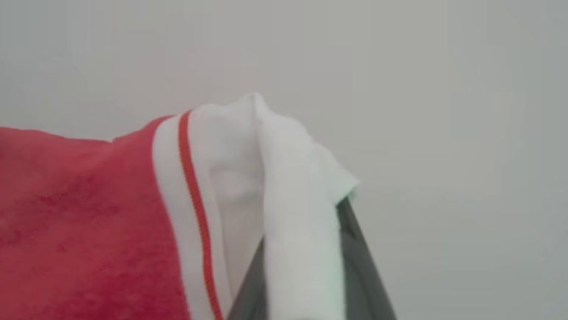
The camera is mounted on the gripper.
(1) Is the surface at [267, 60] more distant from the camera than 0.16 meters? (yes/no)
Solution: Yes.
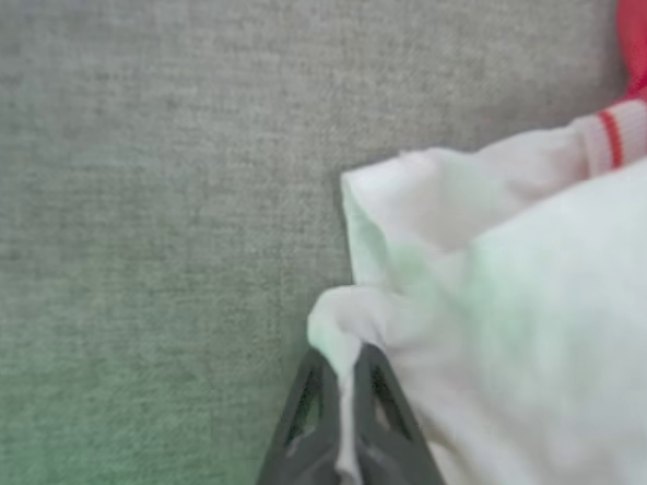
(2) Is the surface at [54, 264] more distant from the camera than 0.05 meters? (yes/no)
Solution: Yes.
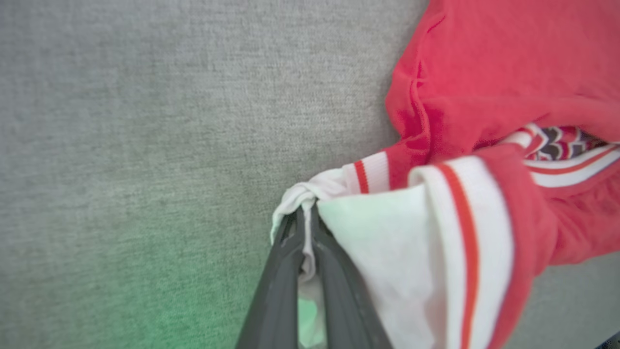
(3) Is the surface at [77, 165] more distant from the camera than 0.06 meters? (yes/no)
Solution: Yes.
